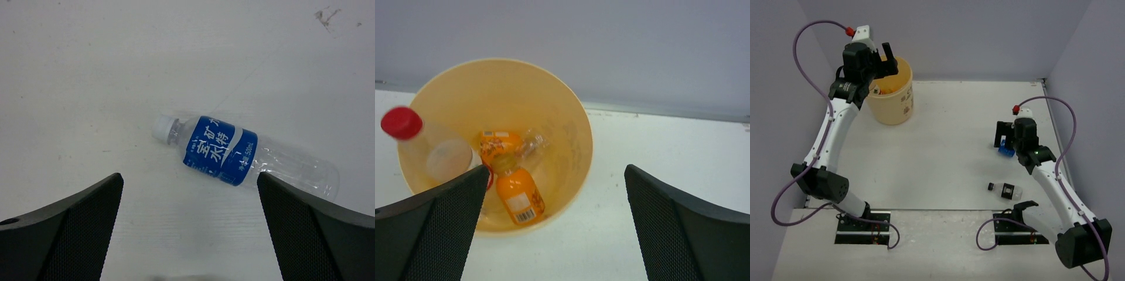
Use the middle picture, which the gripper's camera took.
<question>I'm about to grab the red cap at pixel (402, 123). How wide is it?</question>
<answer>0.032 meters.</answer>
